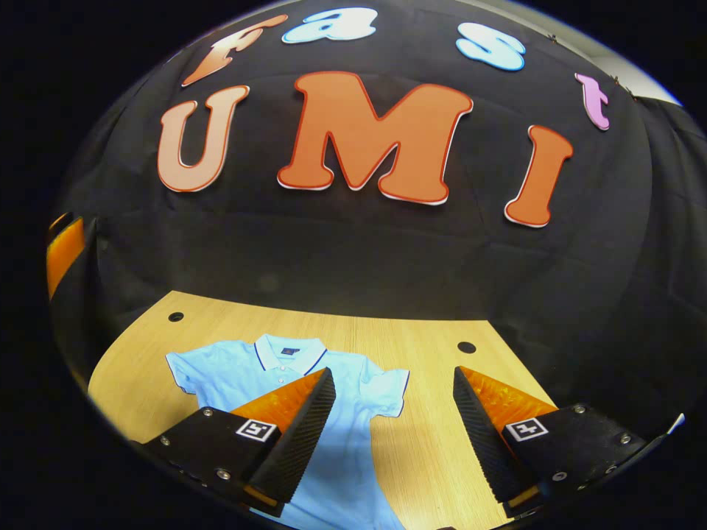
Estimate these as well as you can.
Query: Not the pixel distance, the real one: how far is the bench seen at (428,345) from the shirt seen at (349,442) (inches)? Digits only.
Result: 13.4
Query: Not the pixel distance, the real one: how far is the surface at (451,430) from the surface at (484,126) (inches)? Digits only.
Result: 25.8
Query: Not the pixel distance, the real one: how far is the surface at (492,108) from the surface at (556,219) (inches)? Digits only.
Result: 14.1
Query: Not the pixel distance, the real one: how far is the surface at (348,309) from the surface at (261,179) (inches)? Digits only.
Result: 16.9
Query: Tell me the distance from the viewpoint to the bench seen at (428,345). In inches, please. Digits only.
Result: 20.6
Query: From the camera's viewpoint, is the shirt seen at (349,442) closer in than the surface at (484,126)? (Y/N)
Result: Y
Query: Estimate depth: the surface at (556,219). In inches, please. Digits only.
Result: 16.9
